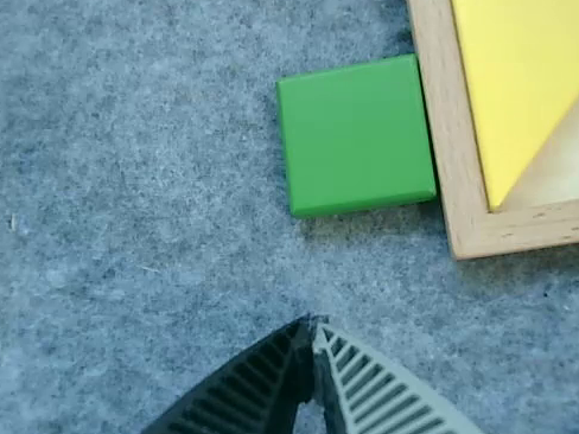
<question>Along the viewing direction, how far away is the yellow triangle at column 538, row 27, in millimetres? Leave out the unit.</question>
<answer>121</answer>
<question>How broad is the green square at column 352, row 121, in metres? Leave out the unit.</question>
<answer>0.033</answer>
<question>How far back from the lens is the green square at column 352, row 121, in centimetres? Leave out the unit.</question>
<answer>12.4</answer>
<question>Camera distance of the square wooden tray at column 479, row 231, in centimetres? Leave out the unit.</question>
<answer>11.9</answer>
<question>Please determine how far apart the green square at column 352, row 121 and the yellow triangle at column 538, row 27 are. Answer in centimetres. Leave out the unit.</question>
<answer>4.6</answer>
